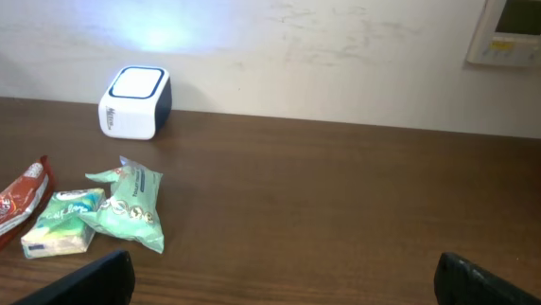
Input: With pixel x growing to the right, is the gripper's x-coordinate smaller or larger than the green packet at column 125, row 220's in the camera image?
Output: Larger.
Input: After turning this image 90 degrees to the left, is the green packet at column 125, row 220 in the top or bottom half?
Output: Bottom.
